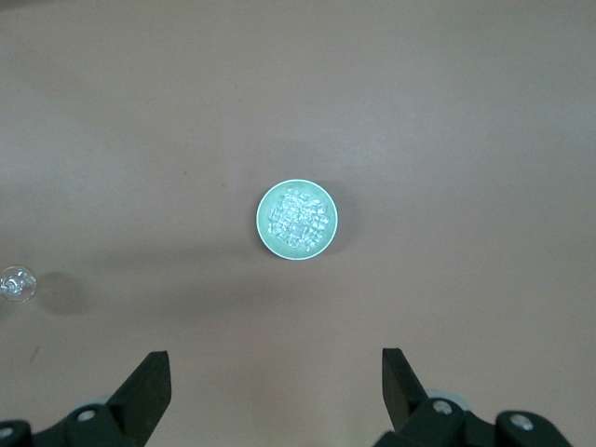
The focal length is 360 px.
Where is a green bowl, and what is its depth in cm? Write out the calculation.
Position in the image: (272, 199)
Opposite edges: (268, 191), (325, 248)
Span in pixels = sqrt((325 - 268)**2 + (248 - 191)**2) = 81 px
Physical span ~ 13.5 cm
Distance = focal length * physical span / span in pixels = 360 * 13.5 / 81 = 60.0 cm
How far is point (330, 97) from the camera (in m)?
0.626
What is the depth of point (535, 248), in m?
0.651
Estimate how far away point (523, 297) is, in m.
0.662
